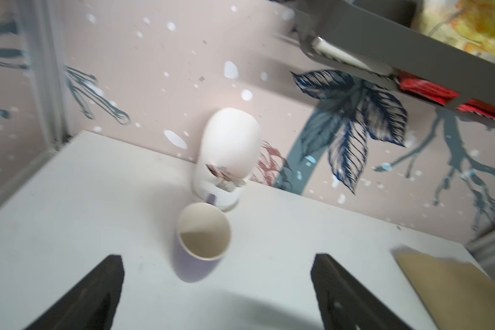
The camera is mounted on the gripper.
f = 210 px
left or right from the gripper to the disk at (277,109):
Disk not found
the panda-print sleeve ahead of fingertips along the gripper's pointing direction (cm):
Not visible
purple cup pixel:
(204,236)
